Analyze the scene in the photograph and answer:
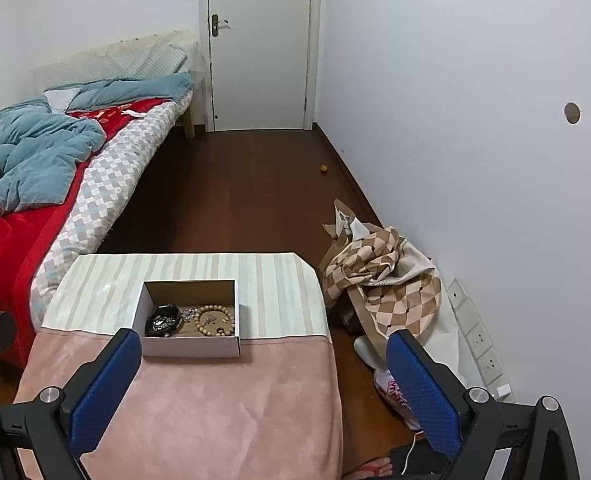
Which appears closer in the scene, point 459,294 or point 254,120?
point 459,294

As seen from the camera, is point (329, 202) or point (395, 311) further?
point (329, 202)

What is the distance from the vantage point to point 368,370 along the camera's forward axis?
89.9 centimetres

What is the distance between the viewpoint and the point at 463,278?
800 millimetres

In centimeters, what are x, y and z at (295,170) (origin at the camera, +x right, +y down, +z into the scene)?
(0.6, -44.8, 189.7)

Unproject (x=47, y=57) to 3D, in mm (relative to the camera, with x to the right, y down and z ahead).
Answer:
(-2001, -1573, 1454)

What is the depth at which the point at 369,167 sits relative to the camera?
4.872 ft

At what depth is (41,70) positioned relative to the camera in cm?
147.5

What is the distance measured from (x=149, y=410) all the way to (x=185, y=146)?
2.107 metres

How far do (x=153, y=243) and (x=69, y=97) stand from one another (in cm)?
152.2

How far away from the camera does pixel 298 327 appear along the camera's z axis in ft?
1.709

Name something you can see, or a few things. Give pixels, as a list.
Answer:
- bracelet (216, 320)

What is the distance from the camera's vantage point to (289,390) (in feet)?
1.402

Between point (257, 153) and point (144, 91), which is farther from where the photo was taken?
point (257, 153)

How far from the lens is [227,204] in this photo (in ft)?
5.099

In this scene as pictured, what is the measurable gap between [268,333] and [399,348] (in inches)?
16.90

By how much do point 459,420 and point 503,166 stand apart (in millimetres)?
768

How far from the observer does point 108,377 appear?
0.242 ft
